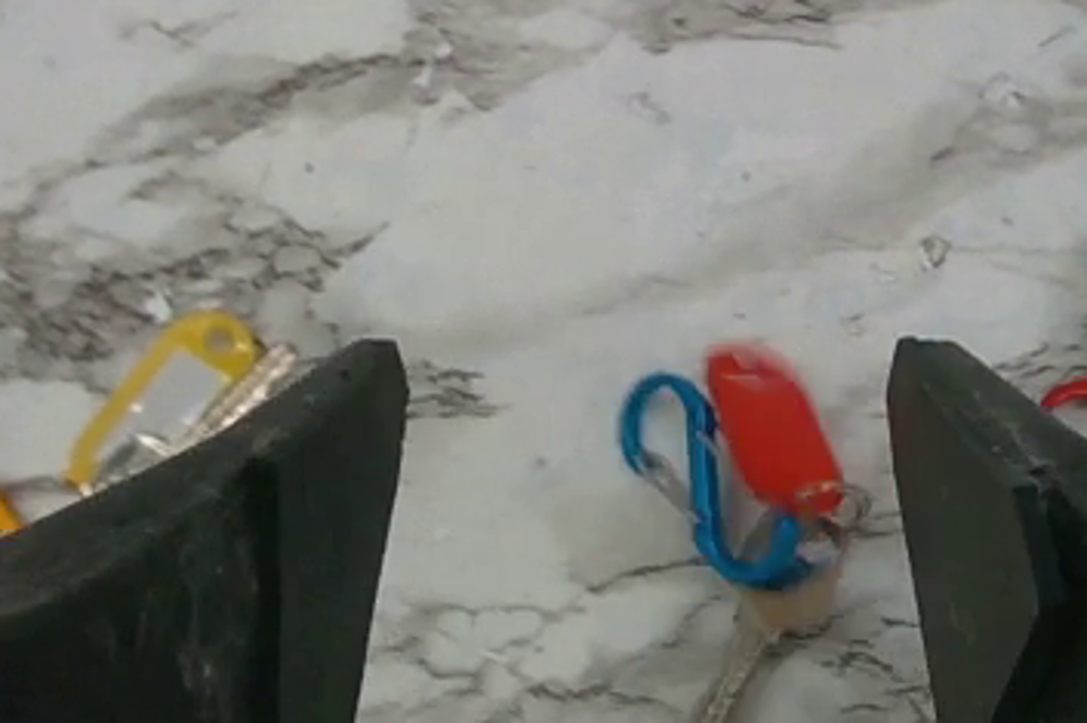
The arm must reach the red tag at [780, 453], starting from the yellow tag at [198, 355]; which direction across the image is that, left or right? right
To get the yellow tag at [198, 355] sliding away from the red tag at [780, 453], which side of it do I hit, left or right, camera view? right
